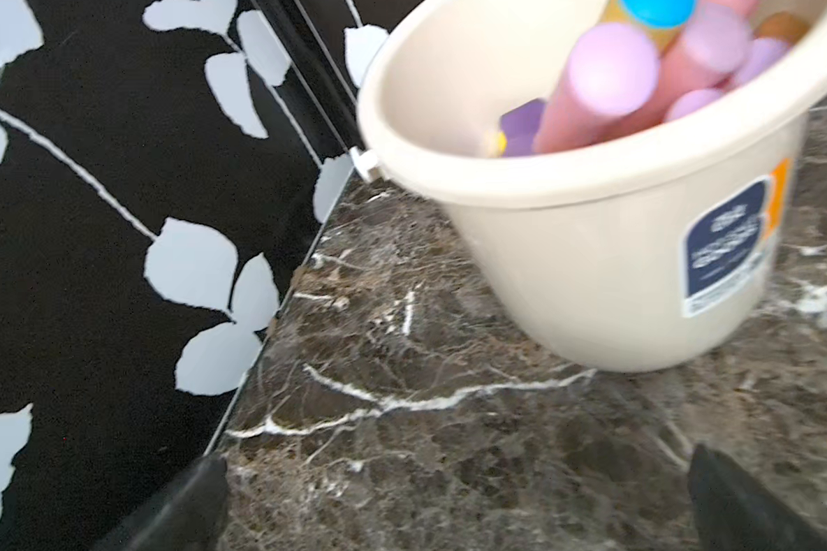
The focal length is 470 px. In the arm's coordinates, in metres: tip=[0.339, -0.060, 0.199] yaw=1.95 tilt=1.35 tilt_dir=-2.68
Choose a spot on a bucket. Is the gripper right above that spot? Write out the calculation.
Bucket: at (577, 265)
Going straight down, the gripper lands: below the picture
Error right in the picture: about 0.035 m
Error up in the picture: about 0.090 m
Picture right, in the arm's axes = (cos(yaw), sin(yaw)) = (cos(1.95), sin(1.95)) = (-0.370, 0.929)
Picture up, in the arm's axes = (-sin(yaw), cos(yaw)) = (-0.929, -0.370)
Move = error right * picture right + error up * picture up = 0.035 * (-0.370, 0.929) + 0.090 * (-0.929, -0.370) = (-0.097, -0.001) m
Goal = tip + move = (0.339, -0.060) + (-0.097, -0.001) = (0.242, -0.061) m
Distance to move = sqrt((-0.097)^2 + (-0.001)^2) = 0.097 m
Lined up (within 0.02 m)? 0.097 >= 0.02, so no
